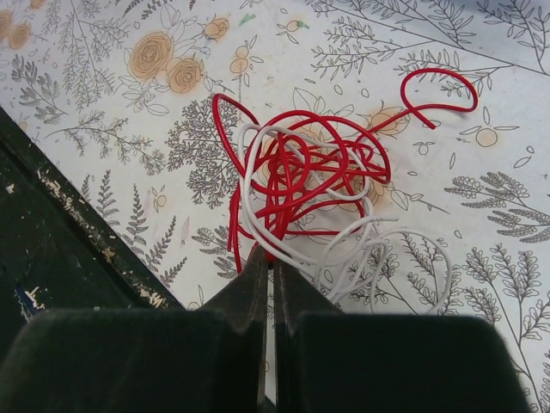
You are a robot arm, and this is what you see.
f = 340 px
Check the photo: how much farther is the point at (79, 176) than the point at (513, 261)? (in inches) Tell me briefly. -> I'd say 4.2in.
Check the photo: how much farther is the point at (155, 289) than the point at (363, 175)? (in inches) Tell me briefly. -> I'd say 2.2in.
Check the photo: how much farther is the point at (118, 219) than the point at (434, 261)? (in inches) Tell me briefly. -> I'd say 2.9in.
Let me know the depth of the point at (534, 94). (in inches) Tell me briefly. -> I'd estimate 6.2in.
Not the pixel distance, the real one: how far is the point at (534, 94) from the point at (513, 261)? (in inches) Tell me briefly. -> That's roughly 3.1in.
